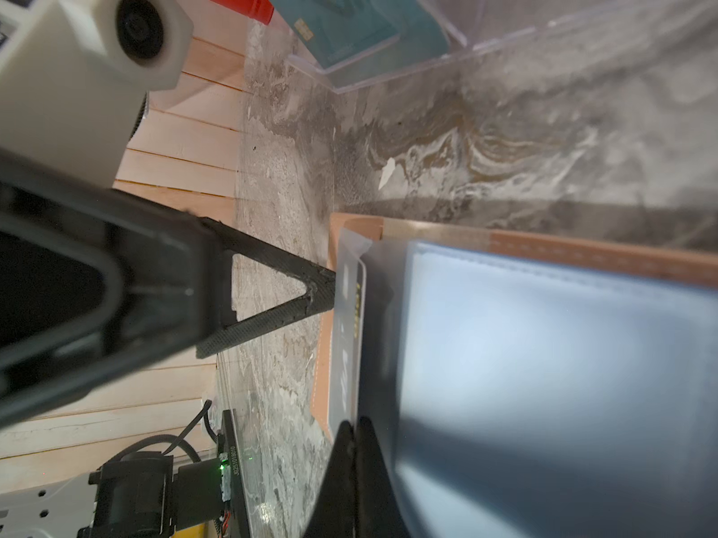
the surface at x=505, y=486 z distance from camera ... 0.069m.
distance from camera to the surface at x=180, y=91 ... 0.507m.
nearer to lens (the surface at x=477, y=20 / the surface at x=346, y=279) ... The surface at x=477, y=20.
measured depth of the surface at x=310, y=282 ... 0.136m.
